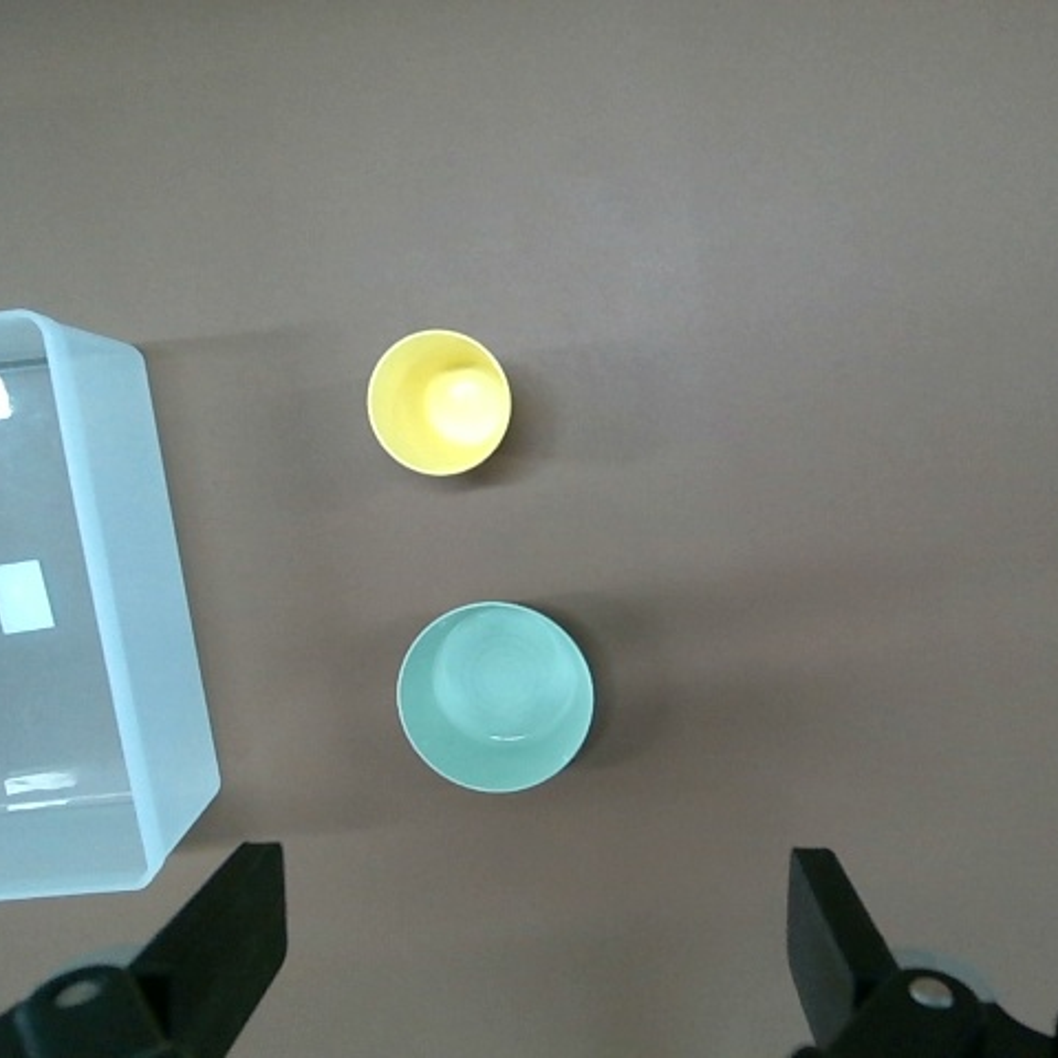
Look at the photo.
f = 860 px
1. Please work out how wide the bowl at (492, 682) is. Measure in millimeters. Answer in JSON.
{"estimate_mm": 122}
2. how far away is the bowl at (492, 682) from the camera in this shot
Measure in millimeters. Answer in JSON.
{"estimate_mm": 562}
